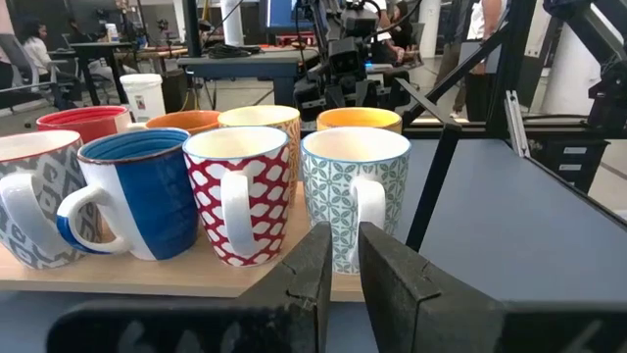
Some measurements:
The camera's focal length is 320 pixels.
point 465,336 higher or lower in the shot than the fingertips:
lower
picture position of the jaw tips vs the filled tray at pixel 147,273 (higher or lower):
higher
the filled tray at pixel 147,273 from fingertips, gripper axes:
left: 16.0 cm, down: 11.8 cm, forward: 13.7 cm
